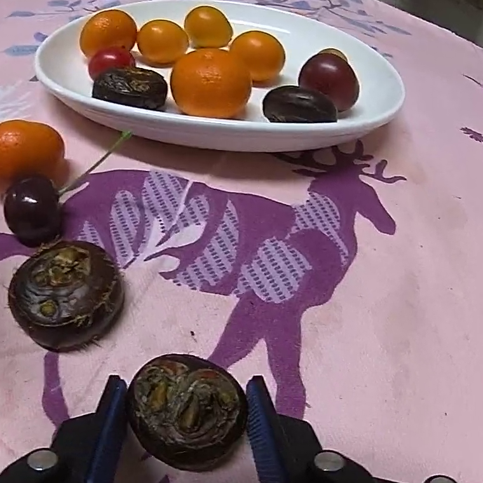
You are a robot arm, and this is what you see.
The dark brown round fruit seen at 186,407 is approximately 3.6 centimeters in width.
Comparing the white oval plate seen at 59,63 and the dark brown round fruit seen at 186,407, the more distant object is the white oval plate.
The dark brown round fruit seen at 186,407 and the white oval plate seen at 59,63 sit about 24.8 centimeters from each other.
